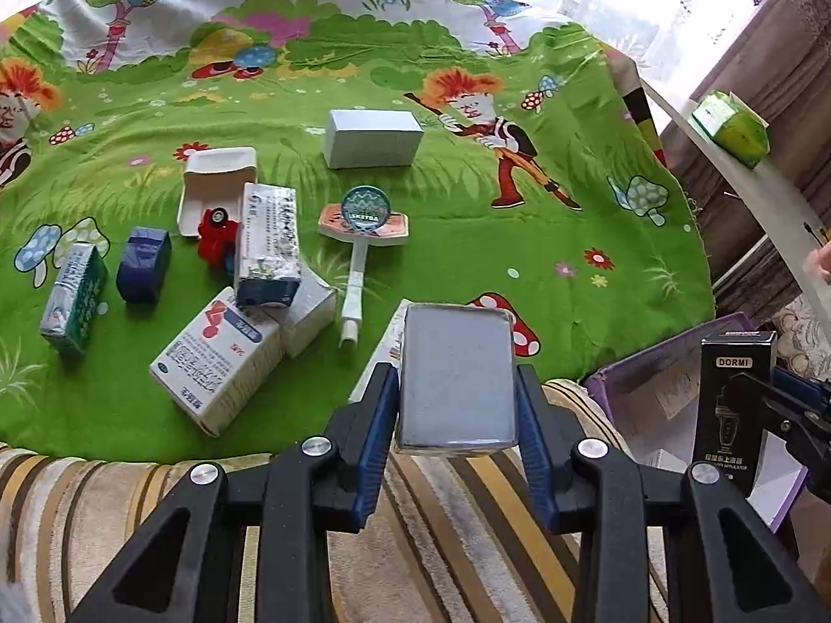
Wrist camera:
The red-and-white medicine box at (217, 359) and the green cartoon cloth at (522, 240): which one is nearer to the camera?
the red-and-white medicine box
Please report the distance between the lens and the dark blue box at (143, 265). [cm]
19.0 cm
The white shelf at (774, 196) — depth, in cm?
52.0 cm
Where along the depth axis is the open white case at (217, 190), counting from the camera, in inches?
10.3 in
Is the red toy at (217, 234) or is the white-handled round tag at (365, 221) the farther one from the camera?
the white-handled round tag
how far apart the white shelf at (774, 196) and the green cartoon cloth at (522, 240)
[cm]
56.7 cm
